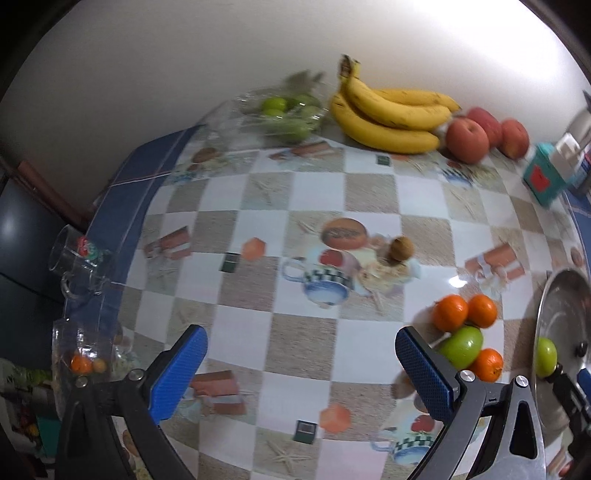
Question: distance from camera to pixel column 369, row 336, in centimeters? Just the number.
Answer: 20.3

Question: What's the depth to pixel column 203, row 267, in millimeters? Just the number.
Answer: 264

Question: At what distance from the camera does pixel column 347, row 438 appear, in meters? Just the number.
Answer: 0.163

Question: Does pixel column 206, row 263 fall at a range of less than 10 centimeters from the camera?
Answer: no

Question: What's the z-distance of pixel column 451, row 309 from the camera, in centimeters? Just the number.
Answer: 16.7

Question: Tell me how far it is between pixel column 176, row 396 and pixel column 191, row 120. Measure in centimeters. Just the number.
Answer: 55.1

